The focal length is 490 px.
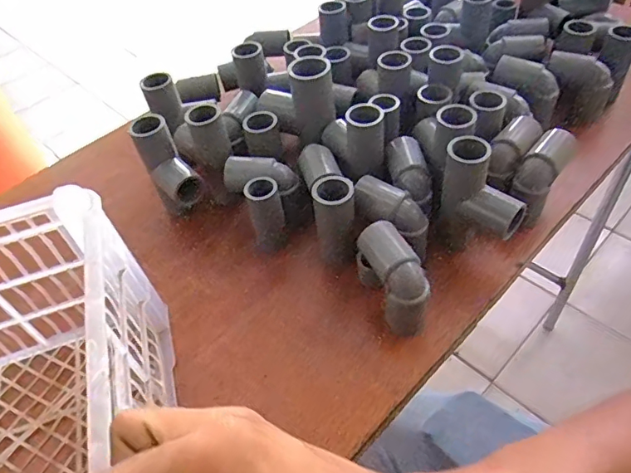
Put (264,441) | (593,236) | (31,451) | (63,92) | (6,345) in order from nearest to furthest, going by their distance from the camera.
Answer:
(264,441)
(31,451)
(6,345)
(593,236)
(63,92)

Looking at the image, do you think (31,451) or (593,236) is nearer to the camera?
(31,451)

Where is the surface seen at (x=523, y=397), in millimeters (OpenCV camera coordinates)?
(452, 351, 1054)

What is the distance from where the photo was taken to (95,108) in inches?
80.62

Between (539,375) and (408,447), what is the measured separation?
609 millimetres

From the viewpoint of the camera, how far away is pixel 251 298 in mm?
420

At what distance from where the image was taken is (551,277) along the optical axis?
1.049 meters

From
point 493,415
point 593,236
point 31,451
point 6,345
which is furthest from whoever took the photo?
point 593,236

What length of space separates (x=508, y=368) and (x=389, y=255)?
851mm

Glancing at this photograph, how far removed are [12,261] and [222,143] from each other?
8.21 inches

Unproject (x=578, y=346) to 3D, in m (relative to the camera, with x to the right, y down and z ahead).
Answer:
(0.606, 0.253, 1.114)

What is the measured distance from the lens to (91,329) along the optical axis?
257 millimetres

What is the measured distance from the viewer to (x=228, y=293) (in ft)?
1.410

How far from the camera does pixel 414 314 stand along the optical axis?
39.3cm

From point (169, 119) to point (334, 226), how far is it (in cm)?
21.8

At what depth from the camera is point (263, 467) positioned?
6.65 inches

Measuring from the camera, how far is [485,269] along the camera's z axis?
420mm

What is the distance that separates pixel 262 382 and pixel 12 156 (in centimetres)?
95.3

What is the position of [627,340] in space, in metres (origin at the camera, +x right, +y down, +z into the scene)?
(0.723, 0.241, 1.118)

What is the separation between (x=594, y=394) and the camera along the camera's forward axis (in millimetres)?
1040

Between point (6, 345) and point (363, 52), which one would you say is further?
point (363, 52)

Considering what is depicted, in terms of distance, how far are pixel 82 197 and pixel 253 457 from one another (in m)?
0.224

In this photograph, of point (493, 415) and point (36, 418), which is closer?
point (36, 418)
